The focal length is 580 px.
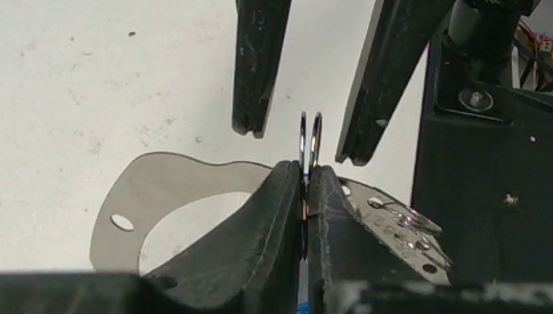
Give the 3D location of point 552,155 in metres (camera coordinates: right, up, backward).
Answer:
(0.232, 0.001, -0.465)

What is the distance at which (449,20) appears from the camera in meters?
0.535

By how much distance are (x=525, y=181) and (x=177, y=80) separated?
31.2cm

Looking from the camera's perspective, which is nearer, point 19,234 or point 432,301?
point 432,301

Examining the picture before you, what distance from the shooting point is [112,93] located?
0.514 m

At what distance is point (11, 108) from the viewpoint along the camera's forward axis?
503mm

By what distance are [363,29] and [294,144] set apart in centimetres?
17.1

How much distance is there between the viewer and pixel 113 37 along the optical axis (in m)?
0.566

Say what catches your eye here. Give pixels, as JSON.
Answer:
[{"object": "flat grey ring-shaped plate", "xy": [152, 196]}, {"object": "small wire split ring", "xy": [309, 133]}]

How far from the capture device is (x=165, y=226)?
0.429m

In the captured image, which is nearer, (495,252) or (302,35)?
(495,252)

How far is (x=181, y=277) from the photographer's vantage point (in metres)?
0.079

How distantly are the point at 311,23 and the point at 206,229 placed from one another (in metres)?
0.259

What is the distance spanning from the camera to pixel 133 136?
482 millimetres

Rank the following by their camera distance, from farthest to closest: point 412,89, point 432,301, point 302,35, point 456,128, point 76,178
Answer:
point 302,35, point 412,89, point 456,128, point 76,178, point 432,301

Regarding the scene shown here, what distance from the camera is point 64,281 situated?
3.6 cm

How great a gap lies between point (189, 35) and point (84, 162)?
174 millimetres

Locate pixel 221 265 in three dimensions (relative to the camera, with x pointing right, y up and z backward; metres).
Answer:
(-0.008, -0.015, -0.084)
